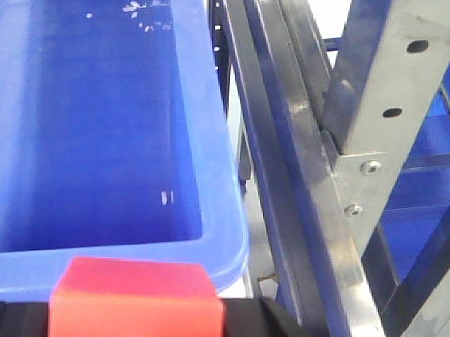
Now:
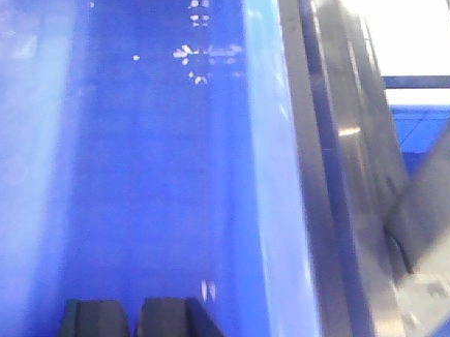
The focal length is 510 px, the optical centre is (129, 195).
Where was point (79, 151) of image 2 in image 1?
[42, 97]
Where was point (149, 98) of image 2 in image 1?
[104, 48]
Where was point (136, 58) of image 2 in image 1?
[89, 16]
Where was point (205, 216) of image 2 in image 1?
[161, 138]
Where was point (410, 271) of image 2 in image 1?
[341, 153]
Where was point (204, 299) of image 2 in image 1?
[164, 204]
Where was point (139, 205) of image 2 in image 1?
[100, 135]
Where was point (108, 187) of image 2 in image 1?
[71, 123]
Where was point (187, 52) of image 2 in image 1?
[136, 6]
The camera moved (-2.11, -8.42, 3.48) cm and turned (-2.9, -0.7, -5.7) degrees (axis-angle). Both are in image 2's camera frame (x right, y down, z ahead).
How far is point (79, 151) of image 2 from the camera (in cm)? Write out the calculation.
Match in image 1: (42, 97)
Lens distortion: small
Corrected for the turn = (42, 97) rotated by (2.9, 0.7, 5.7) degrees = (59, 62)
Parallax in y = 62 - 151 = -89 px
Pixels from centre = 62 - 195 = -133 px
Depth = (focal length * move down - pixels from centre * move ahead) / parallax = (510 * (-8.42) - (-133) * 3.48) / (-89) = (-4294.2 - (-462.84)) / (-89) = -3831.36 / (-89) = 43.0 cm
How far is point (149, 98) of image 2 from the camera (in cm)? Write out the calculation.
Match in image 1: (104, 48)
Lens distortion: small
Corrected for the turn = (104, 48) rotated by (2.9, 0.7, 5.7) degrees = (126, 18)
Parallax in y = 18 - 98 = -80 px
Pixels from centre = 18 - 195 = -177 px
Depth = (focal length * move down - pixels from centre * move ahead) / parallax = (510 * (-8.42) - (-177) * 3.48) / (-80) = (-4294.2 - (-615.96)) / (-80) = -3678.24 / (-80) = 46.0 cm
